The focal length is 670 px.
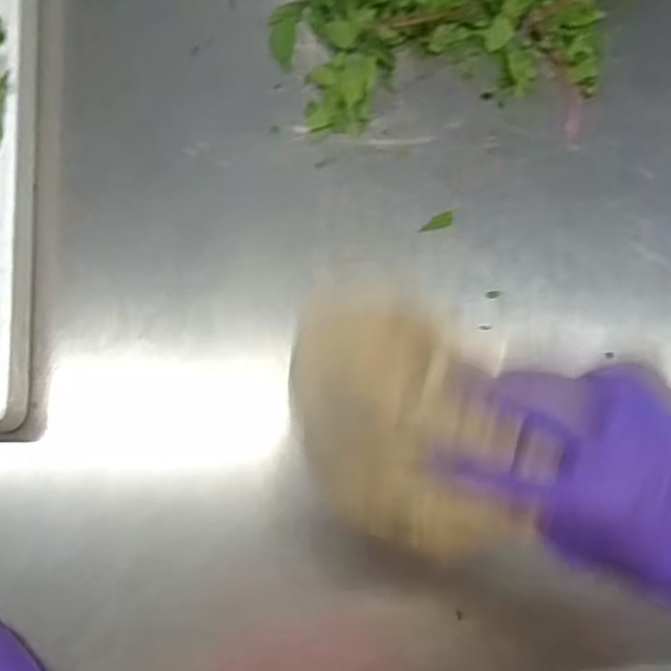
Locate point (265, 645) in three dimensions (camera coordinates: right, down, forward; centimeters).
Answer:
(-5.9, 26.5, 52.6)

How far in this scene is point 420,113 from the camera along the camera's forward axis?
64.6cm

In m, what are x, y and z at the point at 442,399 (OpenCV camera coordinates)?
(0.053, 0.038, 0.370)

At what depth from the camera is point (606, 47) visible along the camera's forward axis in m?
0.67

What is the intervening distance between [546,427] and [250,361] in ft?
0.94

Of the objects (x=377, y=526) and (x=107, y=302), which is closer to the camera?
(x=377, y=526)

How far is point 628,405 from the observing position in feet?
1.19

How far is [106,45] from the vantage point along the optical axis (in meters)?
0.64

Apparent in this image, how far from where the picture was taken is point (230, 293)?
596 mm

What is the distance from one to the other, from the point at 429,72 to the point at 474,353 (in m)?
0.24

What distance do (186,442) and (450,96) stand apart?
0.37 m

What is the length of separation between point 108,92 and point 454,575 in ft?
1.71

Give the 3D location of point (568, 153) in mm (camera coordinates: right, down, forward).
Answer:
(183, -138, 644)

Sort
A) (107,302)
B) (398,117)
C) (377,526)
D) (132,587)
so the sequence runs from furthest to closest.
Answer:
(398,117), (107,302), (132,587), (377,526)

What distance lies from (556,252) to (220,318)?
11.23 inches

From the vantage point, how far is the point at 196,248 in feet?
1.98

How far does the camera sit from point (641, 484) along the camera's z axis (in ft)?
1.16

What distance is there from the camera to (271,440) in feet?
1.83

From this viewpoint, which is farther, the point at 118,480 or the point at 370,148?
the point at 370,148

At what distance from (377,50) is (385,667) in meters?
0.52

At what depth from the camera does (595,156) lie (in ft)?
2.11

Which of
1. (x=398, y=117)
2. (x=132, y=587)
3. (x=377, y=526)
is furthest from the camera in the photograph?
(x=398, y=117)

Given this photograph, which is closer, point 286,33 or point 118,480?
point 118,480
